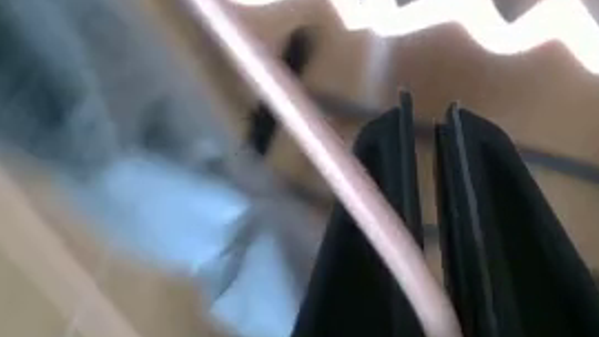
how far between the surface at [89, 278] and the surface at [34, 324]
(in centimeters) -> 10 centimetres.
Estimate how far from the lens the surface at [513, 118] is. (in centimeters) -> 104 centimetres.
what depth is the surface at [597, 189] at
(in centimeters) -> 97 centimetres.
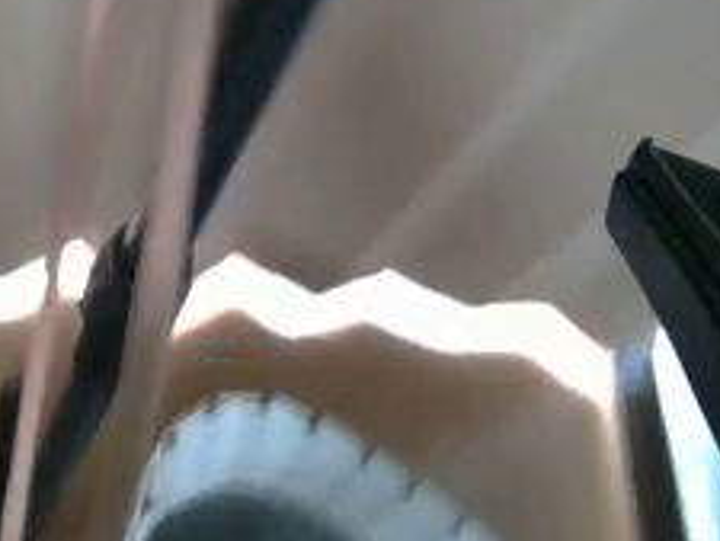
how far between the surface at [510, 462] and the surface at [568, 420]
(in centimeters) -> 9 centimetres.
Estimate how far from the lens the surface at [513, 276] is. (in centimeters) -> 117 centimetres.
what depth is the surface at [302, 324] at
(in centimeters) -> 116 centimetres.
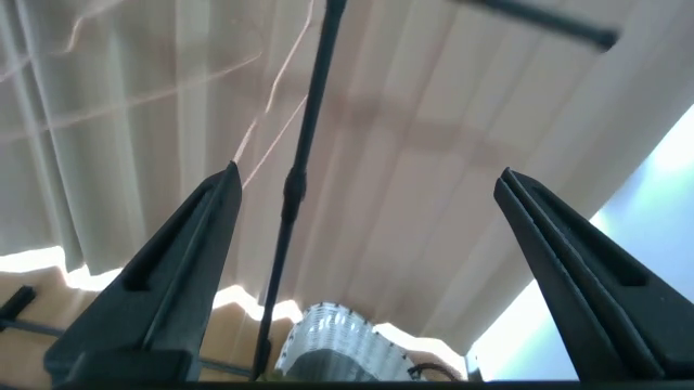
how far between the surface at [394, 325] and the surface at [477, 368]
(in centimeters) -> 30 centimetres.
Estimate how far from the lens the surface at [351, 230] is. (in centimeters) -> 104 centimetres.
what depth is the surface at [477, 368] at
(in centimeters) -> 117 centimetres.
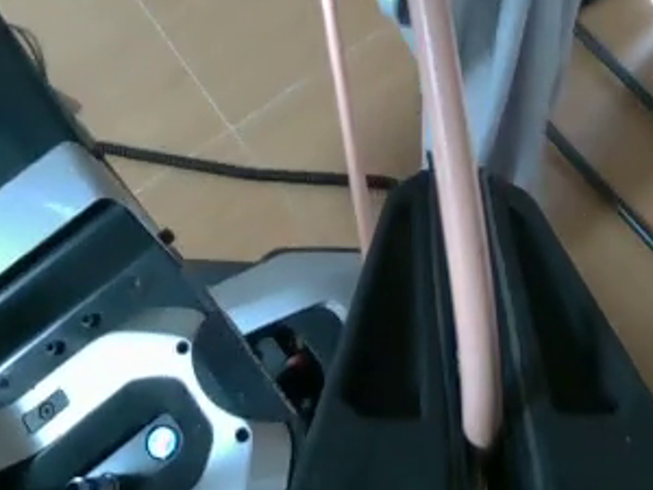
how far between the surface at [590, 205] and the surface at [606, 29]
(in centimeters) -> 30 centimetres.
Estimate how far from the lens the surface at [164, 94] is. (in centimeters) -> 120 centimetres.
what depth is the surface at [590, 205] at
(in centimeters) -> 100 centimetres.
